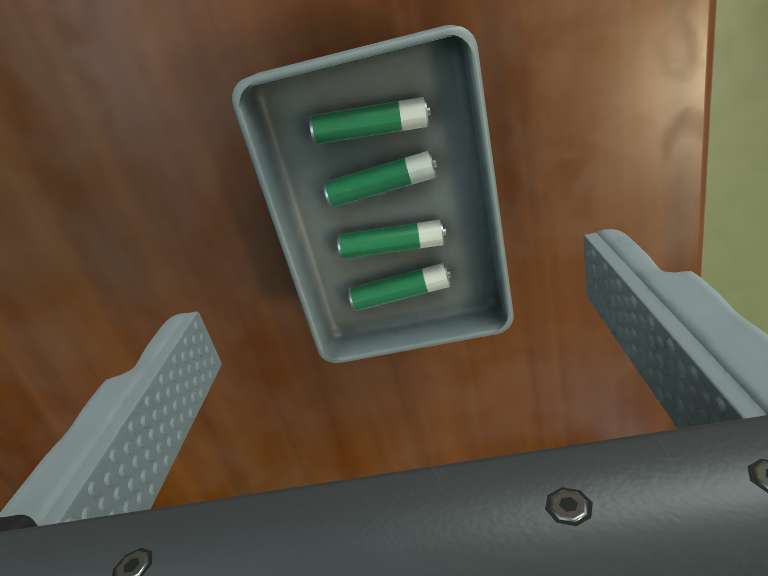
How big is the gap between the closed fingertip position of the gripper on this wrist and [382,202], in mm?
74

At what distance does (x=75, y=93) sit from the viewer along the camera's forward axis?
0.233 m

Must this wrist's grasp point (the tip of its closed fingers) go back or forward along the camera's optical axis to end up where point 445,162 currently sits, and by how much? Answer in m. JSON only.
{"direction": "forward", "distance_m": 0.054}

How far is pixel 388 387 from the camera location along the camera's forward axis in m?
0.306

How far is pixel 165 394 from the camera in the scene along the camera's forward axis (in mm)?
129

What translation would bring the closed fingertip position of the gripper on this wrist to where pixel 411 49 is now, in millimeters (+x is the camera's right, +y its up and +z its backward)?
(8, 90, -35)

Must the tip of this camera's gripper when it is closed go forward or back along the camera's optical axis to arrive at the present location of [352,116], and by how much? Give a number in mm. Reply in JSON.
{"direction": "forward", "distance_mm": 37}

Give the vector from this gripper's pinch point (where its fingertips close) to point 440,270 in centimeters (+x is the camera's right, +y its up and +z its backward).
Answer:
(2.2, 1.2, -6.6)

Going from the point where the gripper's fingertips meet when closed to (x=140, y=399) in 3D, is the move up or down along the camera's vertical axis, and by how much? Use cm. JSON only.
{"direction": "down", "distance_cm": 2.1}

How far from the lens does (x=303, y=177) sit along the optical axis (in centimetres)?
21.0

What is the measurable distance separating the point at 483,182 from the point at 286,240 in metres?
0.080

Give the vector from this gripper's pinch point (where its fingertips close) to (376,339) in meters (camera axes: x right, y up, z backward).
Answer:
(-0.005, -0.019, -0.082)

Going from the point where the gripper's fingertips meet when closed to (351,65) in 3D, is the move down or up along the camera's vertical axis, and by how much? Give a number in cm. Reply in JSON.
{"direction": "up", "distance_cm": 8.6}

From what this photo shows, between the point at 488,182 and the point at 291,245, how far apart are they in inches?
3.15

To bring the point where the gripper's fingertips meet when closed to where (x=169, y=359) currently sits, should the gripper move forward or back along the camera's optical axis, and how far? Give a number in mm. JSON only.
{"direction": "back", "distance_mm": 19}

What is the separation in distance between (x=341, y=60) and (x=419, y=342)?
0.115 m

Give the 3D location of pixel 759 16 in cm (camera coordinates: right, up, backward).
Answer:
(59.8, 43.2, -83.2)

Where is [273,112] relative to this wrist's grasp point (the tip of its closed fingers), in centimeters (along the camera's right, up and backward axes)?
(-4.4, 7.1, -4.6)

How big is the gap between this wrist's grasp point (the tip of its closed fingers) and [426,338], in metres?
0.077

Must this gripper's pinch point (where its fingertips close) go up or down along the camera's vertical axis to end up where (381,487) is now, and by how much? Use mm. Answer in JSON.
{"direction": "down", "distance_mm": 20}
